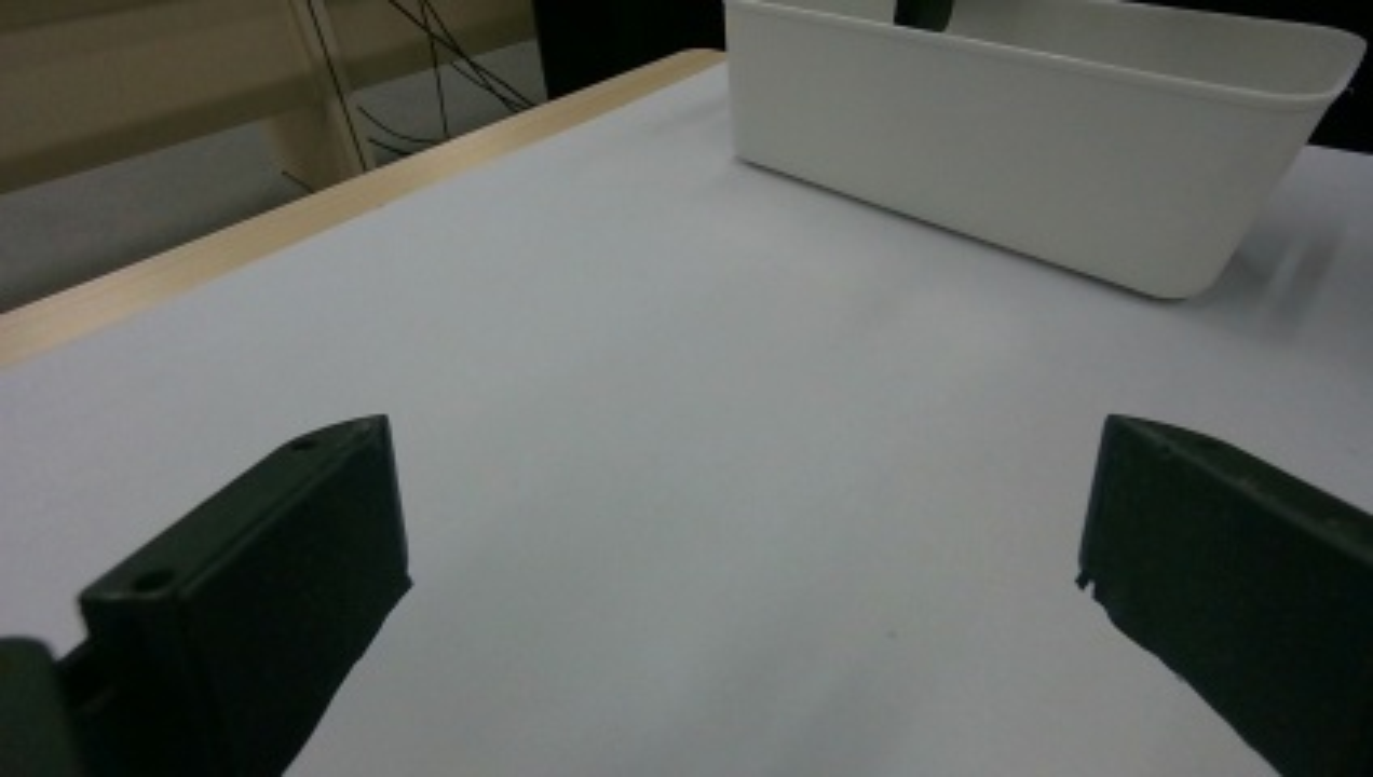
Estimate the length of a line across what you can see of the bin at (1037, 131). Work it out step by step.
True size ≈ 26.1 cm
Opposite edges: (733, 111), (1290, 163)
Size in pixels = √((1290 - 733)² + (163 - 111)²) = 559 px
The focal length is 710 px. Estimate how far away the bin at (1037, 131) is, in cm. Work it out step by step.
Depth = focal length · true size / size in pixels = 710 · 26.1 / 559 = 33.2 cm
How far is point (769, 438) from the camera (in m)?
0.264
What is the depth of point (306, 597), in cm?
6.9
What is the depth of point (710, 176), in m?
0.433
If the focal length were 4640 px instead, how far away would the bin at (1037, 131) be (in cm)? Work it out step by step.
Depth = focal length · true size / size in pixels = 4640 · 26.1 / 559 = 216.6 cm
